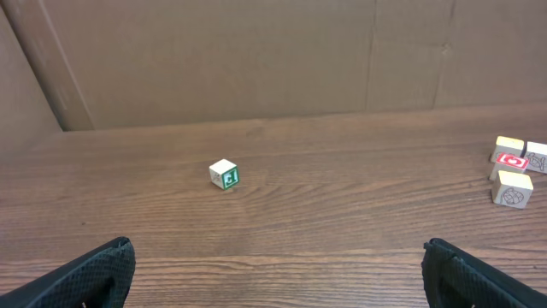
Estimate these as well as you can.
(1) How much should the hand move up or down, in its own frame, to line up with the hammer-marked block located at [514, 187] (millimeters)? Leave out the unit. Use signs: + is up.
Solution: -100
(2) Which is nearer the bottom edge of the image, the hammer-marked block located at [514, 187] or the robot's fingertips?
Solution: the robot's fingertips
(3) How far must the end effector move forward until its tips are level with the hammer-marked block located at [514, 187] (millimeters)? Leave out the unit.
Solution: 197
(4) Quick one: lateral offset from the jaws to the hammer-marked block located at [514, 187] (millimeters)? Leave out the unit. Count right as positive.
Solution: 275
